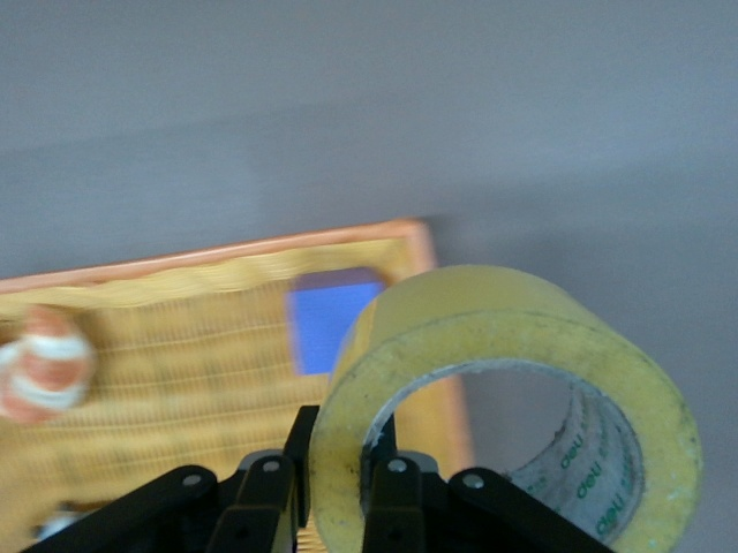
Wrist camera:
Seen from the camera, which is farther off, the block at x=329, y=317 or the tape at x=519, y=381?
the tape
Along the viewing direction, how far away is the spot at x=617, y=142?
35.3 centimetres
which is nearer, the spot at x=247, y=322 or the spot at x=180, y=516
the spot at x=180, y=516
How far from the camera would you say the spot at x=232, y=345 is?
36.5 centimetres
How far does the tape at x=519, y=381 sit from the block at x=329, y=317?
18.8 centimetres
What distance separates the spot at x=510, y=104 from the camera?
34.5 centimetres
How far does the camera sit from the spot at x=108, y=354?
36.3 centimetres
